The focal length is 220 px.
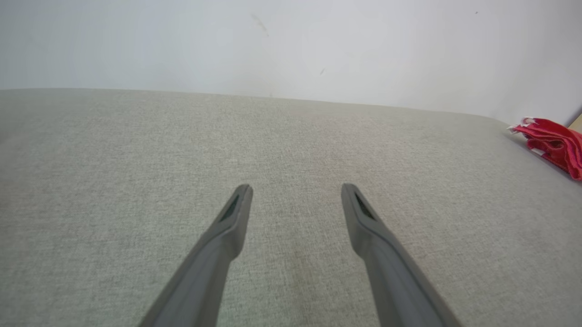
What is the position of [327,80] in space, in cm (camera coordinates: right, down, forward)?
(9.4, -19.5, 56.6)

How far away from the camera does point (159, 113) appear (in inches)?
9.38

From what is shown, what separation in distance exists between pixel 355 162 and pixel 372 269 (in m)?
0.15

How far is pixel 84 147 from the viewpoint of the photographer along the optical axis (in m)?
0.18

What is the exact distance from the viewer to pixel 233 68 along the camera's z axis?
1.624 ft

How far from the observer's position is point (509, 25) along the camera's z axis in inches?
23.08

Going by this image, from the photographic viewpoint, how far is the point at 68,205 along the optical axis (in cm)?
13.3

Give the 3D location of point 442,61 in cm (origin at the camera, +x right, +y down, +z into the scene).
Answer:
(42.3, -26.8, 60.9)

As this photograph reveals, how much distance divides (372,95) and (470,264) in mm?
544

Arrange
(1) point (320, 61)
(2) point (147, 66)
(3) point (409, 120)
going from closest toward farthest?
(3) point (409, 120), (2) point (147, 66), (1) point (320, 61)

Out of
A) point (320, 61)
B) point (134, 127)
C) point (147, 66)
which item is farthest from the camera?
point (320, 61)

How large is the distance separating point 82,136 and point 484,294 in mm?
329

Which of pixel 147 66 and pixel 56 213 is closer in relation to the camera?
pixel 56 213

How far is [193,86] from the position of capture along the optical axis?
49.8 cm

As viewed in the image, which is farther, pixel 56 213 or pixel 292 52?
pixel 292 52

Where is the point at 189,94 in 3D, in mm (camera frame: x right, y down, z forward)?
(-139, -88, 307)

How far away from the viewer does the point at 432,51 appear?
0.58m

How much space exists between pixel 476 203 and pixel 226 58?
1.596ft

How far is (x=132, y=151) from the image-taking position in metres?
0.18

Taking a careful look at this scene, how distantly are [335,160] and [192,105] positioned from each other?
0.605ft

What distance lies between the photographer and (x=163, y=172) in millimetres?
167

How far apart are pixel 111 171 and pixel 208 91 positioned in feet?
1.28

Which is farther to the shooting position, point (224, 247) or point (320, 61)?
point (320, 61)
